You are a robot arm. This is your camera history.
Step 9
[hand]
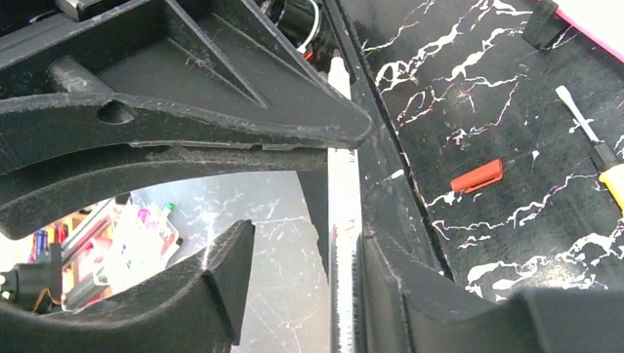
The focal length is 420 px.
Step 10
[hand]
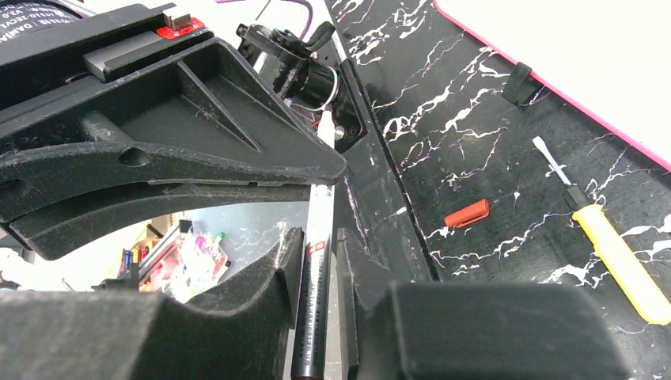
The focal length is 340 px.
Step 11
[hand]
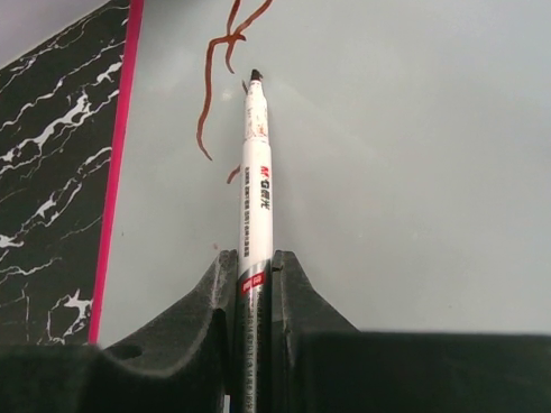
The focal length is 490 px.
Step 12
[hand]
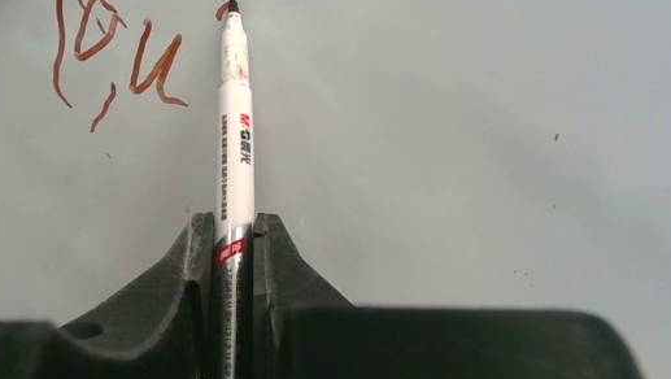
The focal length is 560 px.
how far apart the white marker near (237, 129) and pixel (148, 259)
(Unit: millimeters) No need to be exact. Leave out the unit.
96
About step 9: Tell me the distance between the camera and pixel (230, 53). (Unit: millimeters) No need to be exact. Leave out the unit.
149
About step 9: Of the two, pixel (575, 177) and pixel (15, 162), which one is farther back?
pixel (575, 177)
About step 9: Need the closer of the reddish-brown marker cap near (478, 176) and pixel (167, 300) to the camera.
pixel (167, 300)
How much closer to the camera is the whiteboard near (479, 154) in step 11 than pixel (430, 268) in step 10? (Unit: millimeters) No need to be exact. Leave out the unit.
189
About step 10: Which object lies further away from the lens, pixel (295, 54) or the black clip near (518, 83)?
pixel (295, 54)
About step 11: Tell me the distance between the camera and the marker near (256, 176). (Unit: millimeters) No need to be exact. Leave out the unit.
144
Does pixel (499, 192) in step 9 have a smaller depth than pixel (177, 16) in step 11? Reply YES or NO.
NO.
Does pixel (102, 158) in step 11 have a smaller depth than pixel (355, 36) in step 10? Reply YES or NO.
YES.
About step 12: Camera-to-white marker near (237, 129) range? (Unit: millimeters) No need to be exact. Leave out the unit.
142
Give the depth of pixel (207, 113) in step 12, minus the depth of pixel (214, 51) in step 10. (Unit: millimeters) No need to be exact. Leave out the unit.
38
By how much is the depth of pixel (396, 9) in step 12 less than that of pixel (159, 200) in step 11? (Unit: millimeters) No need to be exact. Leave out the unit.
54
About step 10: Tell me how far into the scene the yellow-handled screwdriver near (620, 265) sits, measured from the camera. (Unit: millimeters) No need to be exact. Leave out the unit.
227
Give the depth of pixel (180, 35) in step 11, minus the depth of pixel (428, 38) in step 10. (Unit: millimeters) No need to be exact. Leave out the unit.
-198
